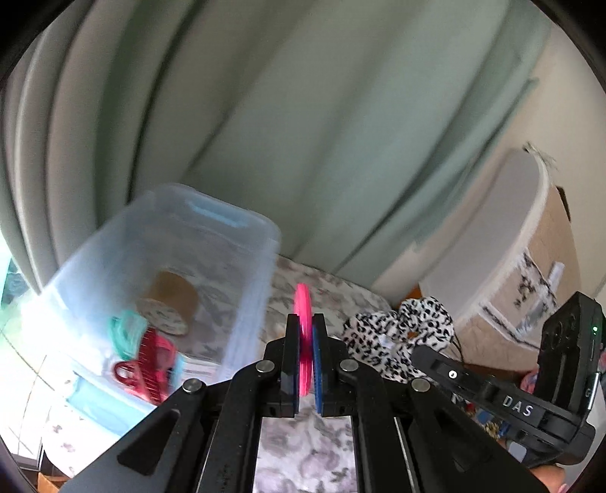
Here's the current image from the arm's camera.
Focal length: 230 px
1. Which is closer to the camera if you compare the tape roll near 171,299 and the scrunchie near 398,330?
The scrunchie
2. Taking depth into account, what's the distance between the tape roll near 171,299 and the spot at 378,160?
15.7in
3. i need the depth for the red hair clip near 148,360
9.0in
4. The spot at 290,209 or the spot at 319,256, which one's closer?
The spot at 290,209
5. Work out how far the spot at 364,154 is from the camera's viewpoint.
14.4in
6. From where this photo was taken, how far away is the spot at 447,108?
11.0in
